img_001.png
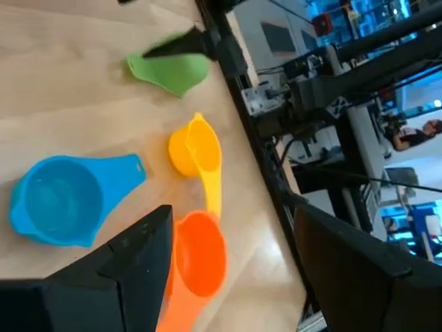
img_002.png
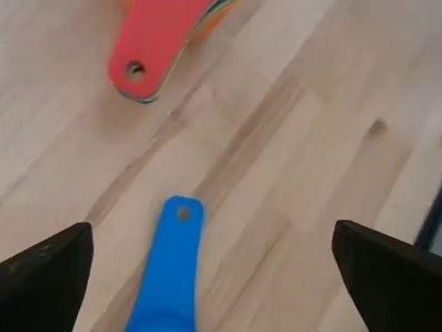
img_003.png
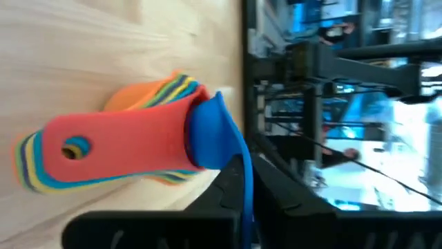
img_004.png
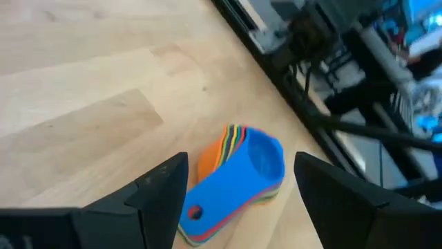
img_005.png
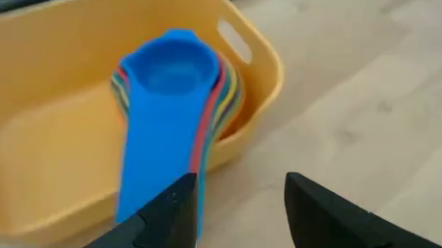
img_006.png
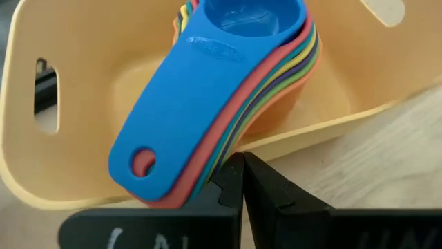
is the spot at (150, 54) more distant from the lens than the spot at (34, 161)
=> yes
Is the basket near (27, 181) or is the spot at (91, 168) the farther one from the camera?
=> the spot at (91, 168)
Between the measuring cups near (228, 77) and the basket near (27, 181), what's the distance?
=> 93 millimeters
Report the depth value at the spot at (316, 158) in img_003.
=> 809 millimeters
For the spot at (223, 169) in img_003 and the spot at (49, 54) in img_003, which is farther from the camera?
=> the spot at (49, 54) in img_003
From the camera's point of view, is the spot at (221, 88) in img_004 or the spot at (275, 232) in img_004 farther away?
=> the spot at (221, 88) in img_004
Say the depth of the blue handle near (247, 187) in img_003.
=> 74 millimeters
